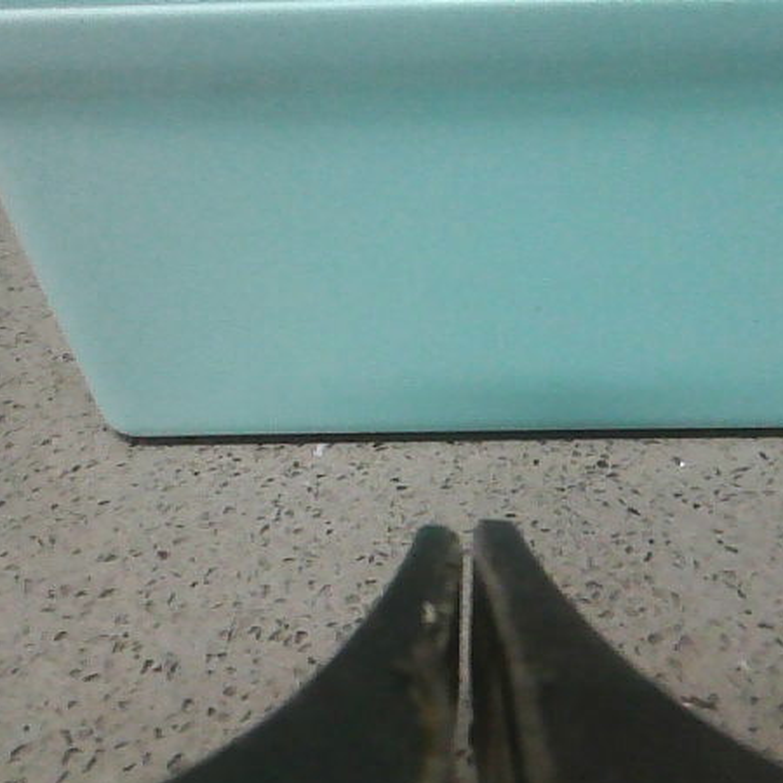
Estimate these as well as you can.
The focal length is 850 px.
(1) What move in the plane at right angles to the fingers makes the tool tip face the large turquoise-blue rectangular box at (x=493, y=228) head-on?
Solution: Right by 0.8 cm / up by 4.0 cm.
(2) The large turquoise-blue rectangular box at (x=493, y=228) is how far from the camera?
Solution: About 17.7 cm.
